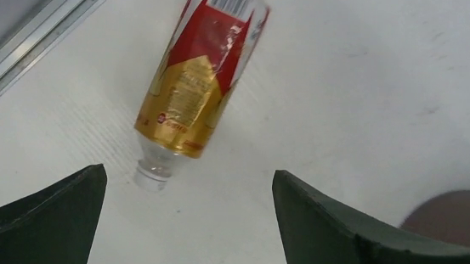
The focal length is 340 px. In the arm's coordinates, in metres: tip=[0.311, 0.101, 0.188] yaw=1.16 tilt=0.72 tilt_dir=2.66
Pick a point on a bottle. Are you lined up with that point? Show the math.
Bottle: pixel (222, 20)
Where the gripper would land if lowered straight down: (185, 133)
Error right in the picture ≈ 0.028 m
Error up in the picture ≈ 0.086 m
Picture right, in the arm's axes = (cos(yaw), sin(yaw)) = (cos(1.16), sin(1.16)) = (0.399, 0.917)
Picture up, in the arm's axes = (-sin(yaw), cos(yaw)) = (-0.917, 0.399)
Move = error right * picture right + error up * picture up = 0.028 * (0.399, 0.917) + 0.086 * (-0.917, 0.399) = (-0.068, 0.060) m
Goal = tip + move = (0.311, 0.101) + (-0.068, 0.060) = (0.243, 0.161) m
Distance to move = sqrt((-0.068)^2 + 0.060^2) = 0.091 m
Lined up (within 0.02 m)? 0.091 >= 0.02, so no
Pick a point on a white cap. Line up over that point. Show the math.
White cap: pixel (146, 180)
Where the gripper would land if lowered straight down: (185, 133)
Error right in the picture ≈ -0.034 m
Error up in the picture ≈ -0.043 m
Picture right, in the arm's axes = (cos(yaw), sin(yaw)) = (cos(1.16), sin(1.16)) = (0.399, 0.917)
Picture up, in the arm's axes = (-sin(yaw), cos(yaw)) = (-0.917, 0.399)
Move = error right * picture right + error up * picture up = -0.034 * (0.399, 0.917) + (-0.043) * (-0.917, 0.399) = (0.026, -0.048) m
Goal = tip + move = (0.311, 0.101) + (0.026, -0.048) = (0.337, 0.053) m
Distance to move = sqrt(0.026^2 + (-0.048)^2) = 0.055 m
Lined up before the move (within 0.02 m)? 0.055 >= 0.02, so no
